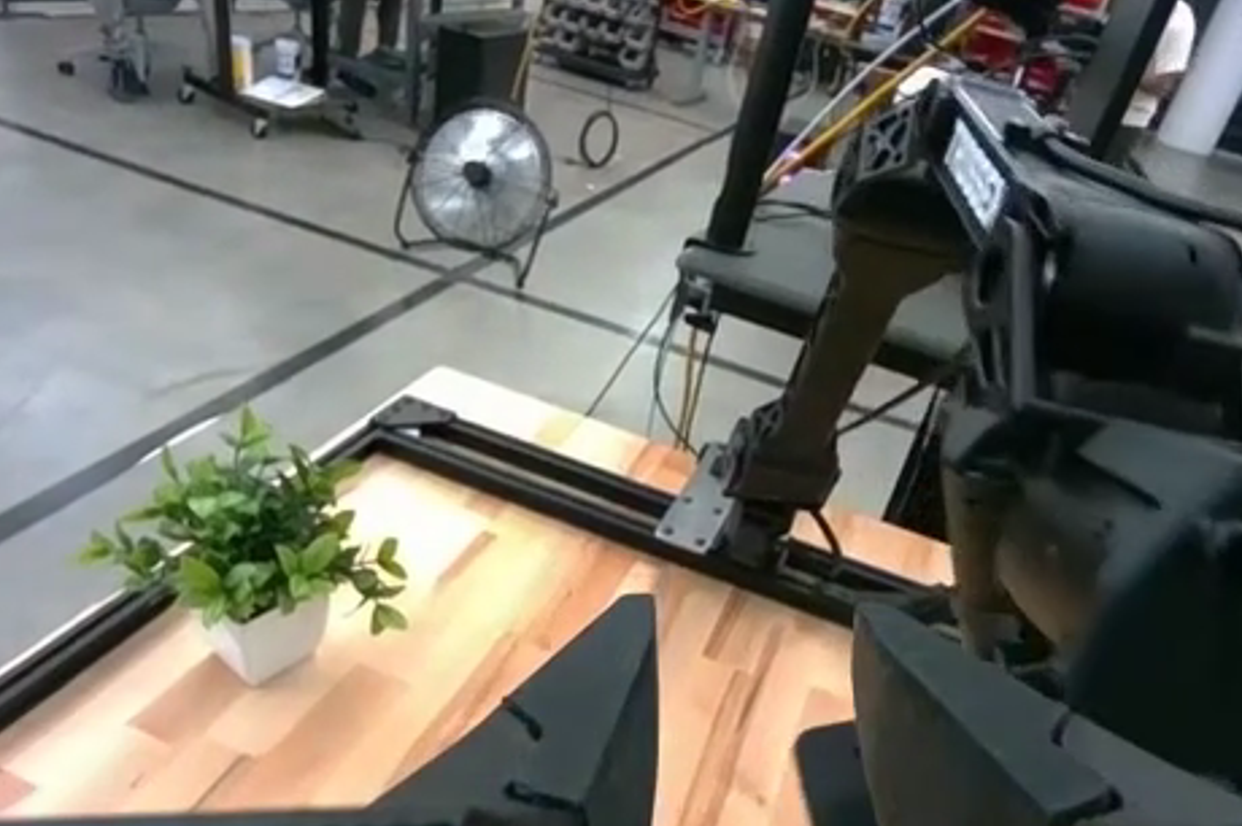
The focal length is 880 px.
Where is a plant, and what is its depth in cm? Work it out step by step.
Location: (252, 541)
Endpoints: (157, 483), (394, 601)
Apparent size = sqrt((394 - 157)^2 + (601 - 483)^2) = 265 px
Physical size ≈ 16.1 cm
Depth = focal length * physical size / apparent size = 880 * 16.1 / 265 = 53.5 cm
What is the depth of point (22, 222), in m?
2.85
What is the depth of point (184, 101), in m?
4.12
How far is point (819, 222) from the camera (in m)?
1.23
